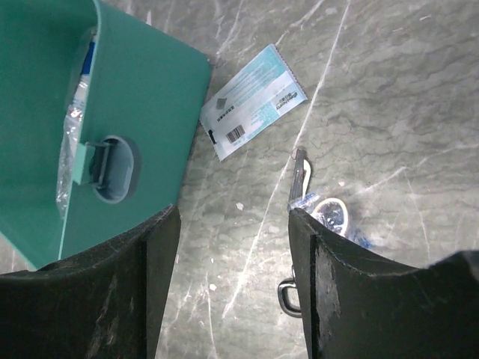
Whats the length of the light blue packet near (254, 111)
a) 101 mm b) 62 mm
a
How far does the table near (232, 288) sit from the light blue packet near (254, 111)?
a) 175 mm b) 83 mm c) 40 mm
a
